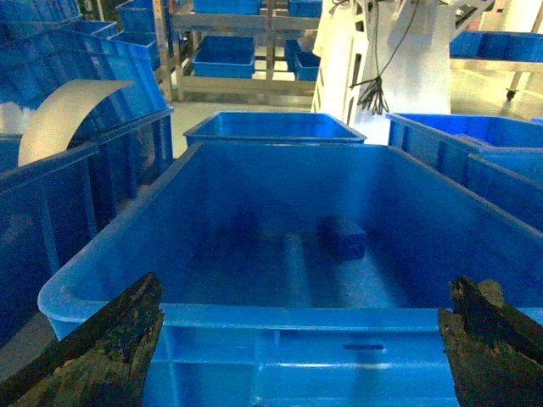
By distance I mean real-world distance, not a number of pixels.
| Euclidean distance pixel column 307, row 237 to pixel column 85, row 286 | 416 mm. |
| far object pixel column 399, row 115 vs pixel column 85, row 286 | Pixel column 399, row 115. |
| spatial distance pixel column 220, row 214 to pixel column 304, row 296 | 214 mm. |
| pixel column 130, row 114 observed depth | 674 mm. |
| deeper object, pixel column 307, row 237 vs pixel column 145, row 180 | Pixel column 145, row 180. |
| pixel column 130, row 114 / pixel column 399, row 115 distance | 664 mm. |
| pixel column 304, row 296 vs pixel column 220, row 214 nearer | Pixel column 304, row 296. |
